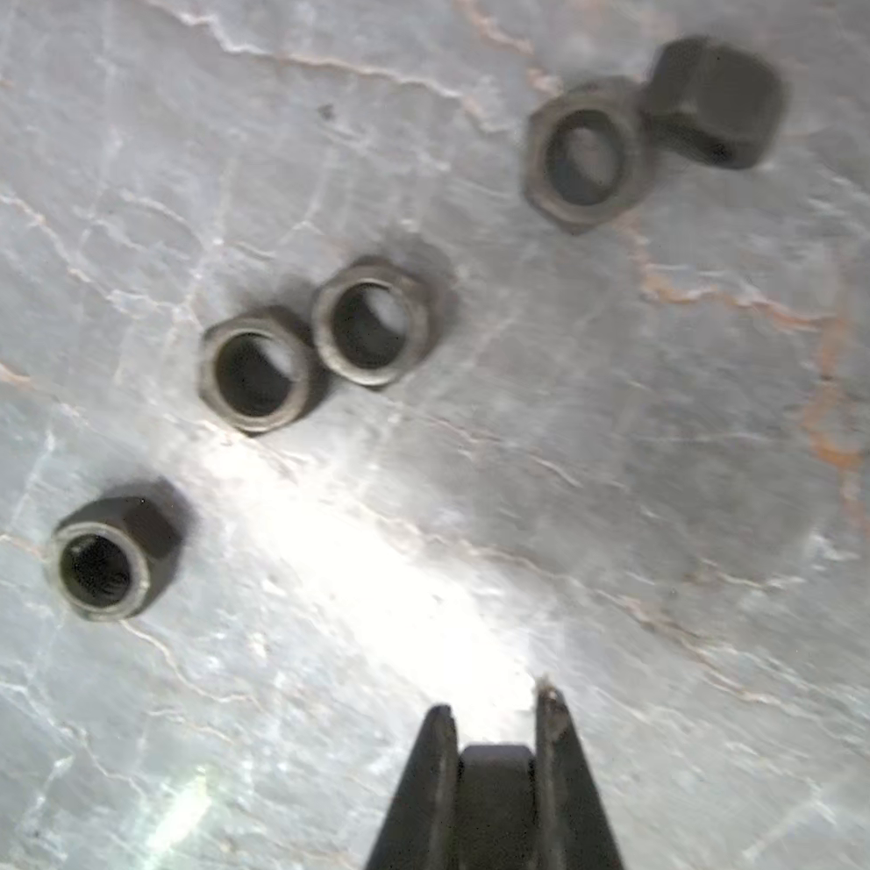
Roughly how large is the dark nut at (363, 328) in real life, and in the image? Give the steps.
Actual size ≈ 2.2 cm
Edges: (322, 360), (423, 284)
Size in the image = sqrt((423 - 322)^2 + (360 - 284)^2) = 126 px
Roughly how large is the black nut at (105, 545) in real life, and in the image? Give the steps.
Actual size ≈ 2.2 cm
Edges: (76, 512), (152, 600)
Size in the image = sqrt((152 - 76)^2 + (600 - 512)^2) = 116 px
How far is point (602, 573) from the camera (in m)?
0.128
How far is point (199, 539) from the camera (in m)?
0.128
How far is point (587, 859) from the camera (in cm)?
6.5
